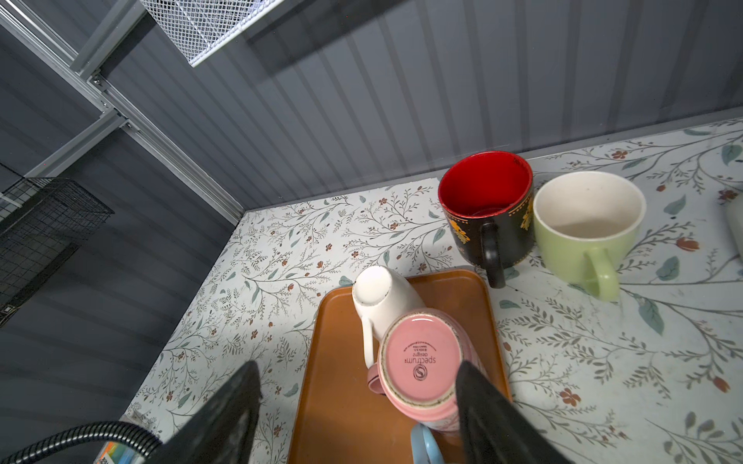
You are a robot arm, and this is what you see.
After a quarter turn clockwise of the image, which of the handle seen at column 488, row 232 or the pink mug seen at column 424, row 345 lies closer to the right edge?
A) the pink mug
B) the handle
Answer:
B
To centre the handle by extending the frame, which side should I extend, right or left?
A) right
B) left
Answer:
A
